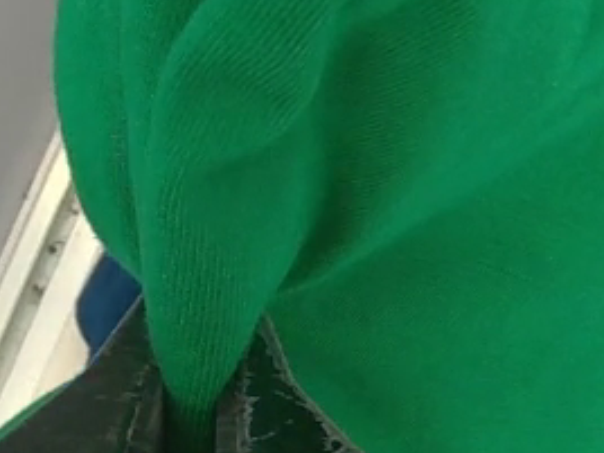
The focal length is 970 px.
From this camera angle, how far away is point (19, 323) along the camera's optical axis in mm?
367

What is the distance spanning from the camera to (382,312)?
0.524 feet

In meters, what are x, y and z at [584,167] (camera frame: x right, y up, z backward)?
(0.050, 0.011, -0.174)

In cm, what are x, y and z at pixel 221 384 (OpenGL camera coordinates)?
(-0.9, -1.7, -10.7)

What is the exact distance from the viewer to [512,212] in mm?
168

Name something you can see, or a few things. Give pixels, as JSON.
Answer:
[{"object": "green shirt", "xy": [551, 104]}]

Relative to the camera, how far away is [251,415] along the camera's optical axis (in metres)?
0.098

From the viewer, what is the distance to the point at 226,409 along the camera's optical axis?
101mm

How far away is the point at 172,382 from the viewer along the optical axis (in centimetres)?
10.7

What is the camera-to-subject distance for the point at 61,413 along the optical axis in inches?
3.81

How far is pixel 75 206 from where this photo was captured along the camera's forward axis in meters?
0.363
